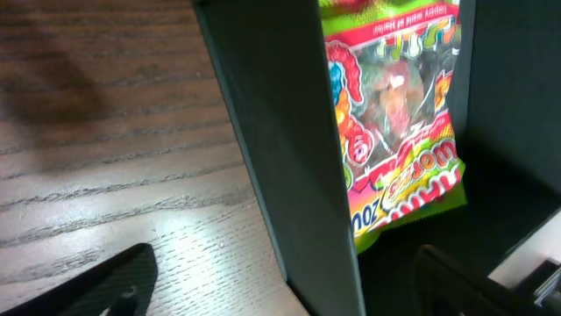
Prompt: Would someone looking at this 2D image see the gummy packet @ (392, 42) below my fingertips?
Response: no

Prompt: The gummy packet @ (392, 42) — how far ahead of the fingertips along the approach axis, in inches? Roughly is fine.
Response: 3

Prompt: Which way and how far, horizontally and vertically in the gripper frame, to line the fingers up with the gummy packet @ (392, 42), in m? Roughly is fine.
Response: 0.06 right and 0.06 up

